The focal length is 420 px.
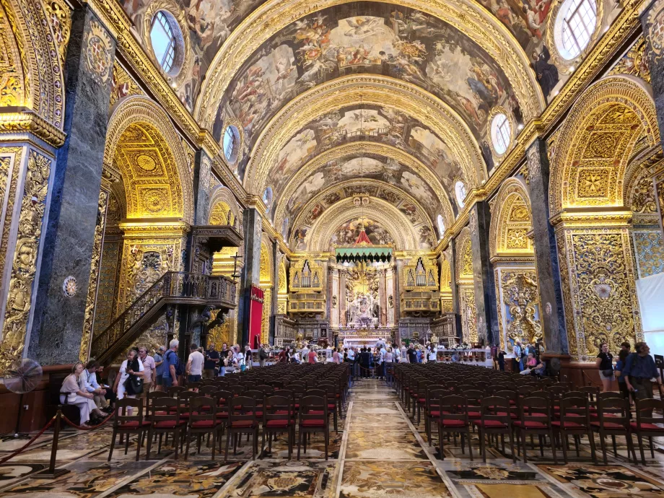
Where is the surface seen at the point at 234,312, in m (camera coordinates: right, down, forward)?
(-3.99, 2.60, 17.06)

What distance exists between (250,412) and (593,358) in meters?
8.83

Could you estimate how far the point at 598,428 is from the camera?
194 inches

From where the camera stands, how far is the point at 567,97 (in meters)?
11.2

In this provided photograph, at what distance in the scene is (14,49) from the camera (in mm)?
6727

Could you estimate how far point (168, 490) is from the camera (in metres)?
3.96

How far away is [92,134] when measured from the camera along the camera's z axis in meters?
7.86

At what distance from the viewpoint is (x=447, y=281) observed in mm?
27469

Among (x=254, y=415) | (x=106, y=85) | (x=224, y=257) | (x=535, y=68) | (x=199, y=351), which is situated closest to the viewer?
(x=254, y=415)

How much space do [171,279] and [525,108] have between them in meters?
12.0

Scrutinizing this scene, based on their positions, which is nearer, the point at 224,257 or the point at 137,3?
the point at 137,3

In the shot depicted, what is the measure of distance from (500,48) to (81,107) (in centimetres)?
1220

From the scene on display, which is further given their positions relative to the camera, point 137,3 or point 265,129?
point 265,129

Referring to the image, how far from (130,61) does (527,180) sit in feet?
39.3

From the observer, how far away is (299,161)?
23.8m

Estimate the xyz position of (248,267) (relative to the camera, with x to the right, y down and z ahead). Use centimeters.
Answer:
(-363, 80, 1825)

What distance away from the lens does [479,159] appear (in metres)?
18.2

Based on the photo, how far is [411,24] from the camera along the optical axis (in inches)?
599

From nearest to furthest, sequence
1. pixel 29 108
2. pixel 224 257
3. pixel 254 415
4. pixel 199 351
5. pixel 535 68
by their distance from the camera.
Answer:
pixel 254 415 < pixel 29 108 < pixel 199 351 < pixel 535 68 < pixel 224 257

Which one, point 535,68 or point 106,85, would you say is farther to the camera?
point 535,68

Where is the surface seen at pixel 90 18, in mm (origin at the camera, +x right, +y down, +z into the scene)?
(-4540, -4337, 7871)

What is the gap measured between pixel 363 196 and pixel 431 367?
2034cm

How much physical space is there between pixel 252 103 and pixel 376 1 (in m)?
5.89
